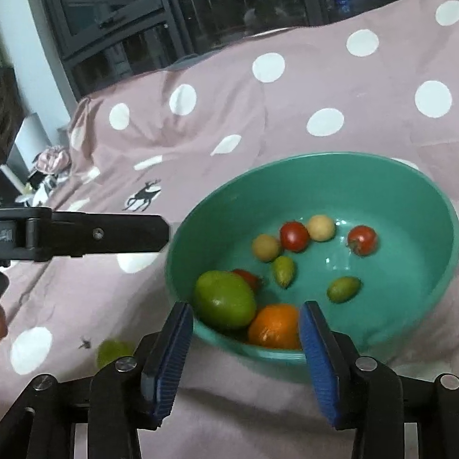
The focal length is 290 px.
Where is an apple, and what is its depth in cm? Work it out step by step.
Position in the image: (225, 300)
Opposite edges: (192, 300), (256, 304)
Size in pixels = sqrt((256 - 192)^2 + (304 - 300)^2) = 64 px
True size ≈ 4.3 cm
Distance from the camera = focal length * true size / size in pixels = 290 * 4.3 / 64 = 19.5 cm
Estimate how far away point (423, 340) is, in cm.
17.2
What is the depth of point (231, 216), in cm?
27.6
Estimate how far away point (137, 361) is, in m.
0.077
